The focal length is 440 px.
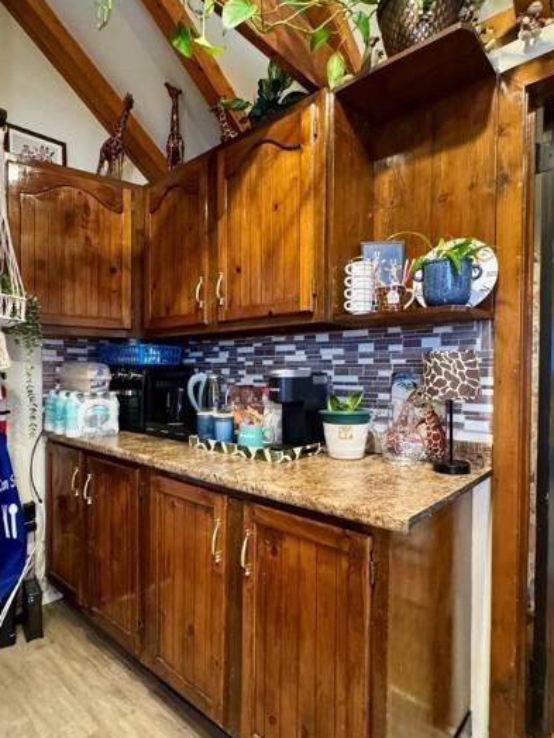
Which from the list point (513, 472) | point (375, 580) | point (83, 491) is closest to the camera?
point (375, 580)

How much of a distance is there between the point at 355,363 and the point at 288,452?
1.85 ft

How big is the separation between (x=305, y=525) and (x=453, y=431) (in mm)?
711

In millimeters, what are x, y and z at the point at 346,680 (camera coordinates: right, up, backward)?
(169, -784, -1101)

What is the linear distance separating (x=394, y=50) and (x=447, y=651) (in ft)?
6.12

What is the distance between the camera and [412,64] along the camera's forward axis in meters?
1.44

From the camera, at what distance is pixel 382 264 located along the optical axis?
162 centimetres

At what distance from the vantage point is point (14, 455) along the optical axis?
2.27 m

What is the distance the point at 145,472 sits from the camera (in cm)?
169

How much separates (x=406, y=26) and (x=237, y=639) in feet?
6.41

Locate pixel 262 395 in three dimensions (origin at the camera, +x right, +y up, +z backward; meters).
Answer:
(-0.07, -0.13, -2.02)

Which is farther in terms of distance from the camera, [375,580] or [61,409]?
[61,409]

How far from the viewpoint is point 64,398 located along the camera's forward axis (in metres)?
2.18

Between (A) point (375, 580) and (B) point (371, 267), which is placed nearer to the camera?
(A) point (375, 580)

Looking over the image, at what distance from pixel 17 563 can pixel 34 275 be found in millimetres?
1391

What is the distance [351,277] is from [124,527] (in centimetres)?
135

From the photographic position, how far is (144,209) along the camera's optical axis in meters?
2.42

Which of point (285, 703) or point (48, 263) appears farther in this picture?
point (48, 263)

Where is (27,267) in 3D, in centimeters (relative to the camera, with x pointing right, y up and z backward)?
(-119, 48, -202)

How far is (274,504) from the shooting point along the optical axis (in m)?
1.26

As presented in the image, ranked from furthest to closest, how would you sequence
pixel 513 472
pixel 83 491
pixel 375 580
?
1. pixel 83 491
2. pixel 513 472
3. pixel 375 580

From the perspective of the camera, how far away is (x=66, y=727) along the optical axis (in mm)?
1518

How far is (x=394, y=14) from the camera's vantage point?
1.42 m
